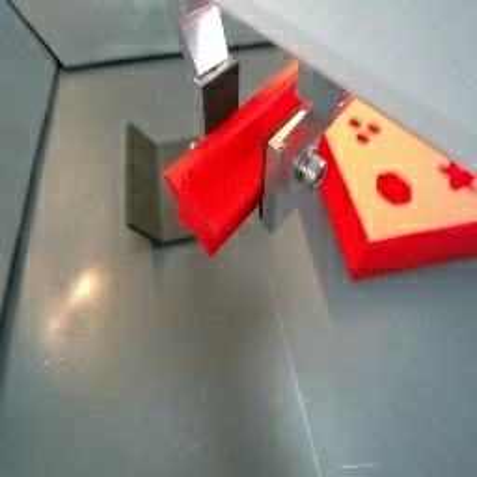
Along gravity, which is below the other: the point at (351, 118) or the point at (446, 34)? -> The point at (351, 118)
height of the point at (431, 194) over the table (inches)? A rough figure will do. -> Roughly 2 in
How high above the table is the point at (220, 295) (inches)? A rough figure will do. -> Roughly 0 in
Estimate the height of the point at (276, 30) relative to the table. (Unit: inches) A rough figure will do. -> Roughly 8 in
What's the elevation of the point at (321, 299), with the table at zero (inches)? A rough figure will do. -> Roughly 0 in
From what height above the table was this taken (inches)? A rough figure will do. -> Roughly 10 in
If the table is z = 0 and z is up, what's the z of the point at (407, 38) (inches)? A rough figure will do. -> Roughly 9 in
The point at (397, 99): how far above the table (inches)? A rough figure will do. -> Roughly 8 in
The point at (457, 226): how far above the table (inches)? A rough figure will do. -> Roughly 2 in
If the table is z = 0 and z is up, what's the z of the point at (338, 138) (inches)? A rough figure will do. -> Roughly 2 in
